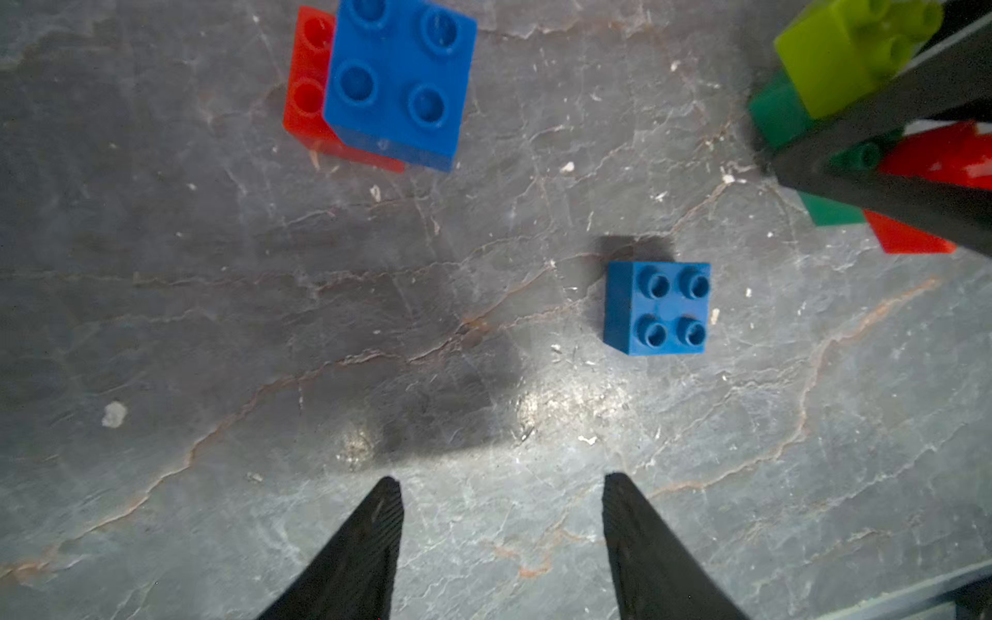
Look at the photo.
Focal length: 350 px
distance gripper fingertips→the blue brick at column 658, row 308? Around 81 mm
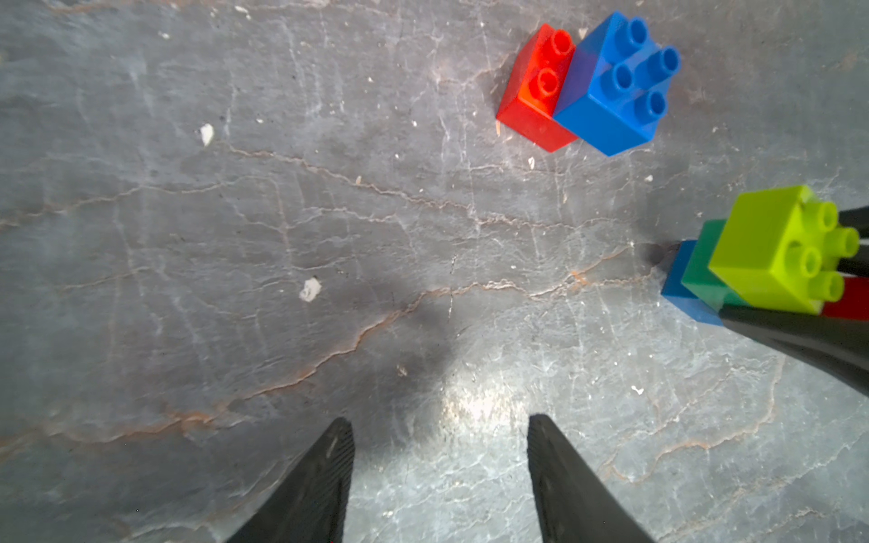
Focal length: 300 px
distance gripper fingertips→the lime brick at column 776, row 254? Around 132 mm
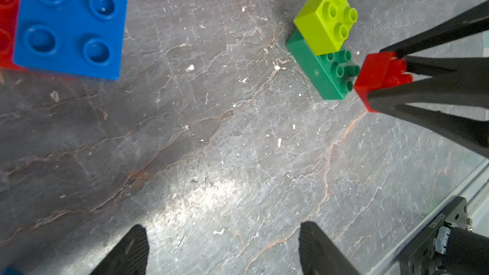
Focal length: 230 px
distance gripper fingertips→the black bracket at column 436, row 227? Around 383 mm
